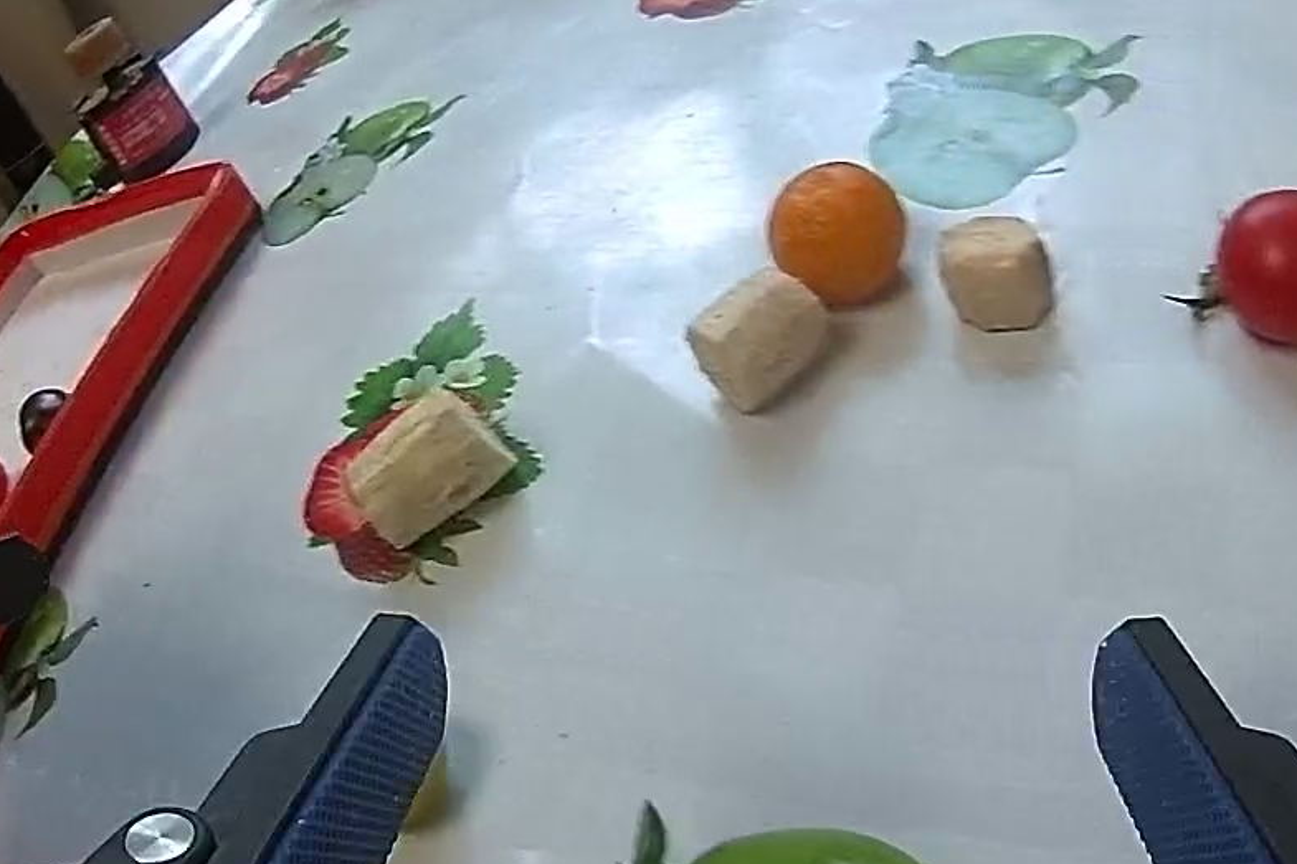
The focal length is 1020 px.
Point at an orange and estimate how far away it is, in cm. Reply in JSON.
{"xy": [833, 230], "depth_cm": 23.9}
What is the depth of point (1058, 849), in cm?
14.9
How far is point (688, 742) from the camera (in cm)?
18.3
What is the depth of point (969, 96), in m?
0.30
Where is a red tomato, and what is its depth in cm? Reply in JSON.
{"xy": [1282, 260], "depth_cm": 19.1}
